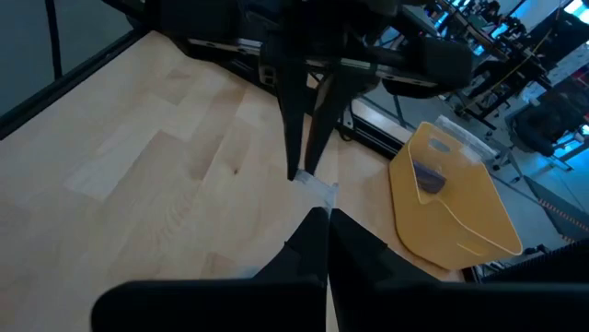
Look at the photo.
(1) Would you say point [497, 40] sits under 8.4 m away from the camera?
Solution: yes
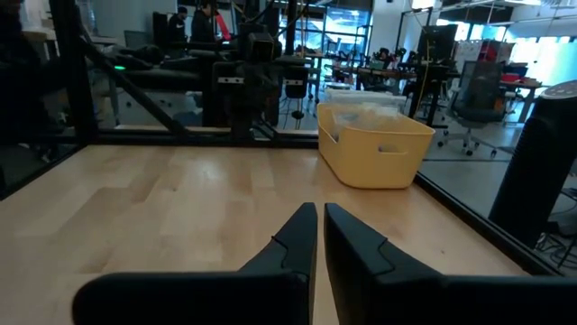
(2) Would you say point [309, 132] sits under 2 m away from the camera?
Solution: yes
